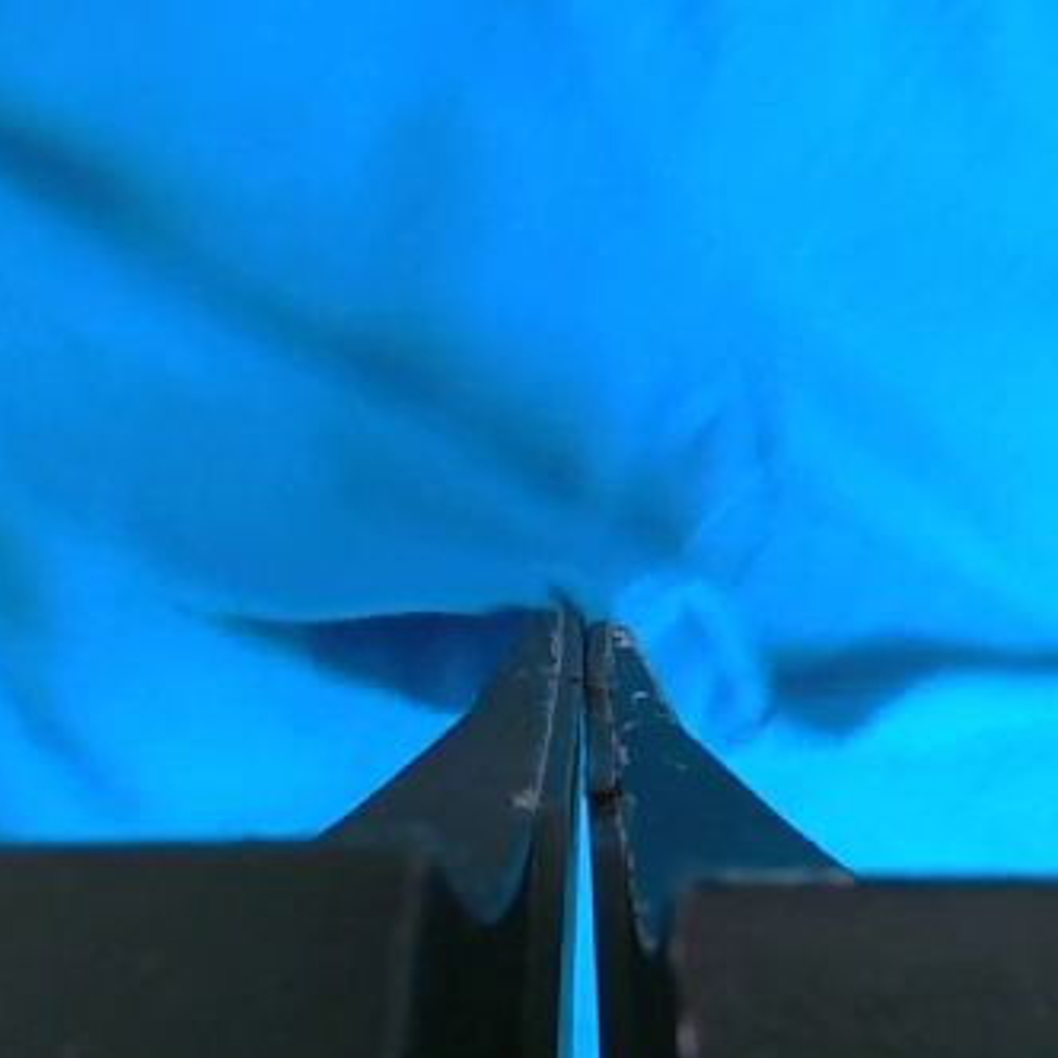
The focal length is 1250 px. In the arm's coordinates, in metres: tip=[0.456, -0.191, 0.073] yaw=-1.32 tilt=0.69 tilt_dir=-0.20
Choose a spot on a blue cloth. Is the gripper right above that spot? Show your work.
Blue cloth: at (199, 180)
Going straight down, the gripper lands at: (480, 540)
Error right in the image ≈ -0.038 m
Error up in the image ≈ 0.055 m
Image right, in the arm's axes = (cos(yaw), sin(yaw)) = (cos(-1.32), sin(-1.32)) = (0.248, -0.969)
Image up, in the arm's axes = (-sin(yaw), cos(yaw)) = (0.969, 0.248)
Move = error right * image right + error up * image up = -0.038 * (0.248, -0.969) + 0.055 * (0.969, 0.248) = (0.044, 0.050) m
New position = tip + move = (0.456, -0.191) + (0.044, 0.050) = (0.500, -0.141) m
Distance to move = sqrt(0.044^2 + 0.050^2) = 0.067 m
Lined up (within 0.02 m)? 0.067 >= 0.02, so no
